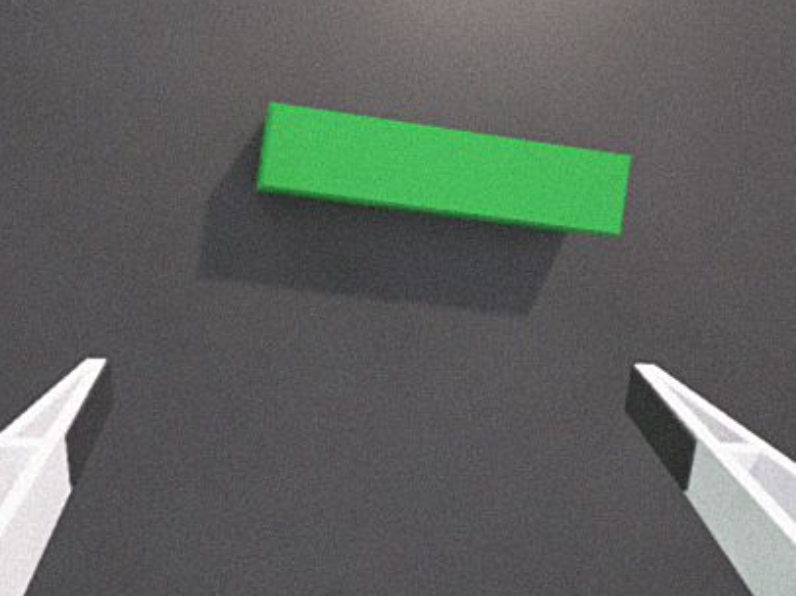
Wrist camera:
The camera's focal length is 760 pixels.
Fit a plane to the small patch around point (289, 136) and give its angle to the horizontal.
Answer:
0 deg.
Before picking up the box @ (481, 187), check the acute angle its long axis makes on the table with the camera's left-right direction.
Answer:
8 deg.
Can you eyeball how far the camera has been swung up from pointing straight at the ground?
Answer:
14 deg.
